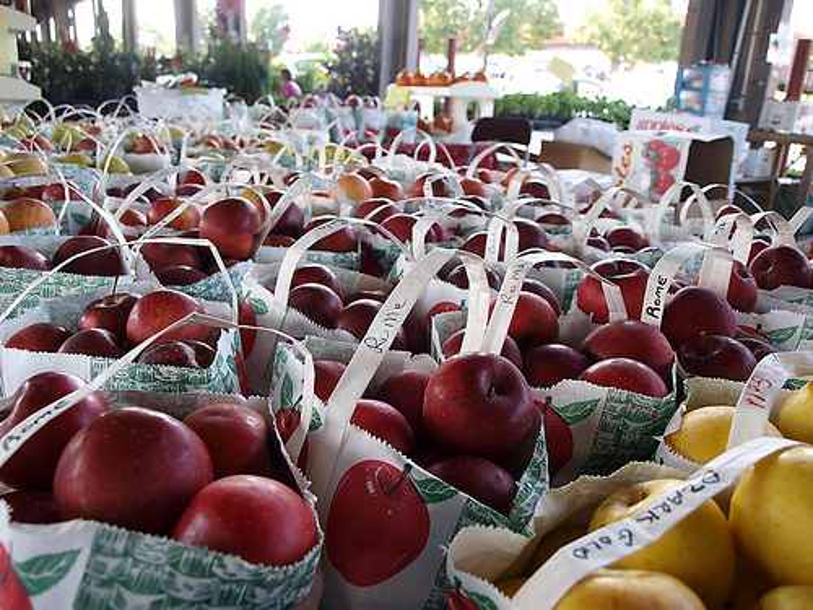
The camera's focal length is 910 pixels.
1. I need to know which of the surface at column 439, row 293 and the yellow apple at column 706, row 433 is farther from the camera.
the surface at column 439, row 293
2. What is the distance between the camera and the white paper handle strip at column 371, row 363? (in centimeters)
55.8 cm
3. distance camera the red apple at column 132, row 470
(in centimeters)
51.0 cm
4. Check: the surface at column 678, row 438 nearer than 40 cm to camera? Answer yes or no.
no
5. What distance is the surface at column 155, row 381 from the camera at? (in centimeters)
59.3 cm
